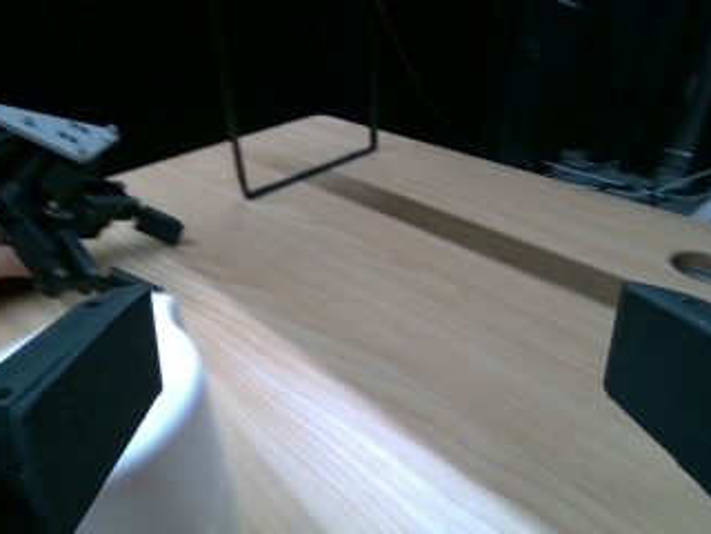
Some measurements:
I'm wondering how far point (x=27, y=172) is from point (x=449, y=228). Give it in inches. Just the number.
11.2
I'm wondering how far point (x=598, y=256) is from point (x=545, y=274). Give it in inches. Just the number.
2.0
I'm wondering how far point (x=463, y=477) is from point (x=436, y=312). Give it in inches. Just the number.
4.3
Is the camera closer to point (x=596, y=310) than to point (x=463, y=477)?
No.
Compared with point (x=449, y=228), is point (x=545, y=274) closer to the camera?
Yes.
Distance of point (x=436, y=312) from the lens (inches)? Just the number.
11.6
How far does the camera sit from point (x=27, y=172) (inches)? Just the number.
10.0
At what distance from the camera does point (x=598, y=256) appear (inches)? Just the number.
13.8
